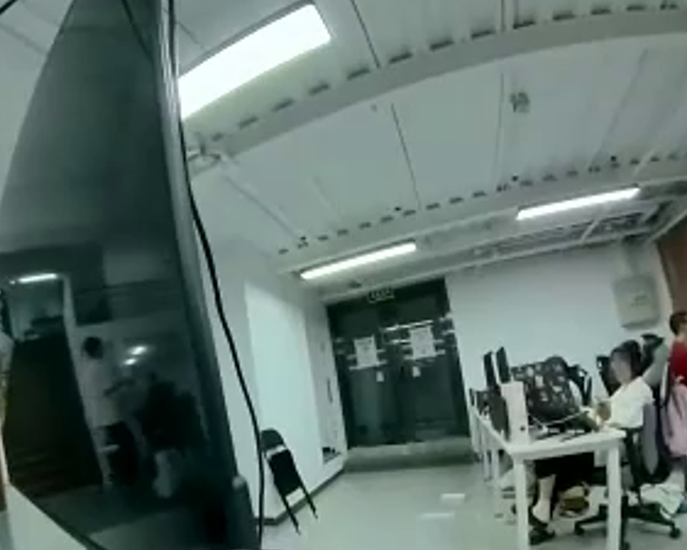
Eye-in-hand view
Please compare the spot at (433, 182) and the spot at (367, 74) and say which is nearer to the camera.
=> The spot at (367, 74).
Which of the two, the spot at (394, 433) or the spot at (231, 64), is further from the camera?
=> The spot at (394, 433).
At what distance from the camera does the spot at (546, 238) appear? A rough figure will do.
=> 4.8 metres.
